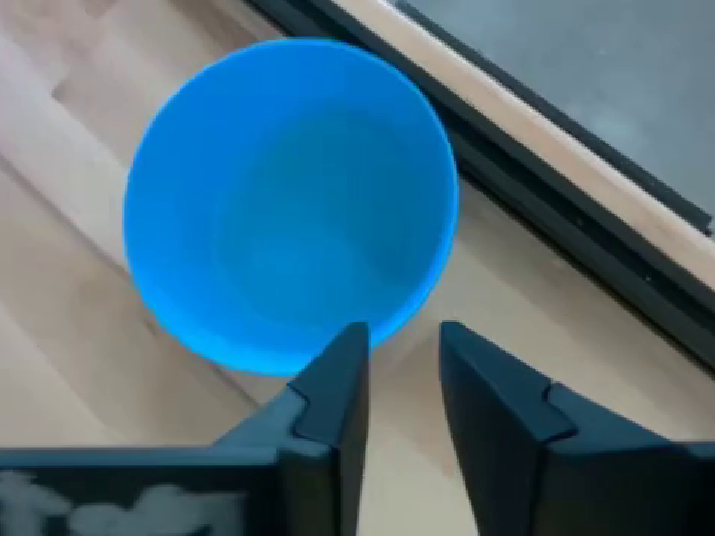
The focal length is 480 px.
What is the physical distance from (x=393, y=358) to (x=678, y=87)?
0.548 feet

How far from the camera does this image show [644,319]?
0.608ft

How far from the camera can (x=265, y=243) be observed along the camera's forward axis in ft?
0.696

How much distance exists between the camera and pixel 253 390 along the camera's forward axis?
0.206 meters

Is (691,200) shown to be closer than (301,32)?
Yes

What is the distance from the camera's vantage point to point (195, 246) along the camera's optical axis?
0.198m

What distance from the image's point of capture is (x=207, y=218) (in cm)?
20.4

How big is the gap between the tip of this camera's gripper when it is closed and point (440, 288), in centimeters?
9.4

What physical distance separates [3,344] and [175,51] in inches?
6.32

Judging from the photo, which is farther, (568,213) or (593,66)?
(593,66)

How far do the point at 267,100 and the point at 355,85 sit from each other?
0.117 feet

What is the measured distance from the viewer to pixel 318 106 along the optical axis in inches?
7.78

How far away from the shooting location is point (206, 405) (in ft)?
0.682

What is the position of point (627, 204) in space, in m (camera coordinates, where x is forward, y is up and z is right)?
(0.179, 0.024, 0.101)

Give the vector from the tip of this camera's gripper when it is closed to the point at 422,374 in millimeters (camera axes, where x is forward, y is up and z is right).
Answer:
(87, -25, 13)

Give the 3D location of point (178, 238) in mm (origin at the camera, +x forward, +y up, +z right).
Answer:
(191, 11, -70)

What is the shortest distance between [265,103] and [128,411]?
0.473 feet

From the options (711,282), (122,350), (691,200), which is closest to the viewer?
(711,282)

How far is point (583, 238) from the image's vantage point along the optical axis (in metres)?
0.183

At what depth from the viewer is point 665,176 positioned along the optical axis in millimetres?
197

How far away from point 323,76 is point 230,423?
14.6cm

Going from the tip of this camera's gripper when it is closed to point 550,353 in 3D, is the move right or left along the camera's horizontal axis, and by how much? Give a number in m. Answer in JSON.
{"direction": "right", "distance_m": 0.063}

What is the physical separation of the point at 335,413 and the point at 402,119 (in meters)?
0.141

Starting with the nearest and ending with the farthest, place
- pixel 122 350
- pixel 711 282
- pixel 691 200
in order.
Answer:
1. pixel 711 282
2. pixel 691 200
3. pixel 122 350

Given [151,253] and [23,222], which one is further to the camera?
[23,222]

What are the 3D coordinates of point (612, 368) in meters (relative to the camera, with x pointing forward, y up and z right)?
(0.184, -0.039, 0.098)

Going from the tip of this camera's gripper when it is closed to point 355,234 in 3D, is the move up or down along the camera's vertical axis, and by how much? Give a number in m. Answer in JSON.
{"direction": "up", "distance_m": 0.032}
